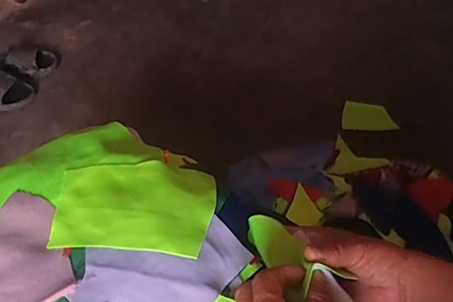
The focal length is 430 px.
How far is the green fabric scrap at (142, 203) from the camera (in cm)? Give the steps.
Opposite edges: (55, 201), (214, 212)
Real size ≈ 15.2 cm
Apparent size = √((214 − 55)² + (212 − 201)²) = 159 px
Depth = focal length × real size / apparent size = 430 × 15.2 / 159 = 41.1 cm
